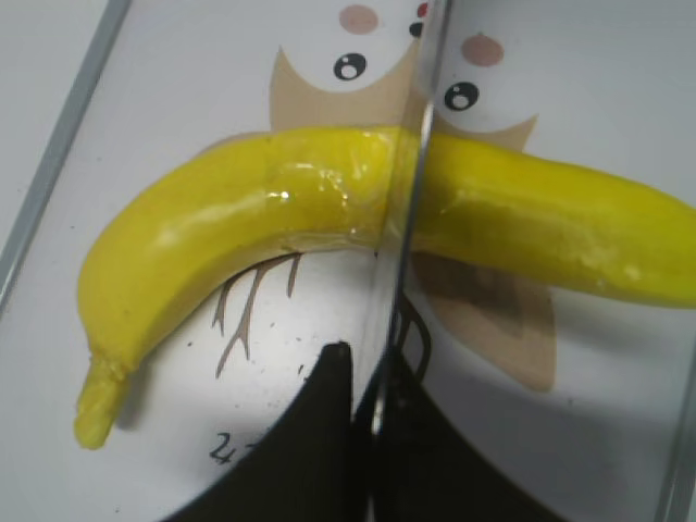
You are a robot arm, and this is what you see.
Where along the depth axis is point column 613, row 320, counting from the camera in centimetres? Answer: Approx. 14.7 cm
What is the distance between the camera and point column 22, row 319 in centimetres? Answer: Approx. 16.3 cm
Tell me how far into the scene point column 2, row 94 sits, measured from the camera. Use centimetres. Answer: Approx. 16.7 cm
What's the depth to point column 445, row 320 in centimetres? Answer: Approx. 15.0 cm
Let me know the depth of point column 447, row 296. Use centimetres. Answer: Approx. 15.1 cm
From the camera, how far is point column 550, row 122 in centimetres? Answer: Approx. 15.8 cm
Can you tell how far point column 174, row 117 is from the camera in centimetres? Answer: Approx. 16.6 cm
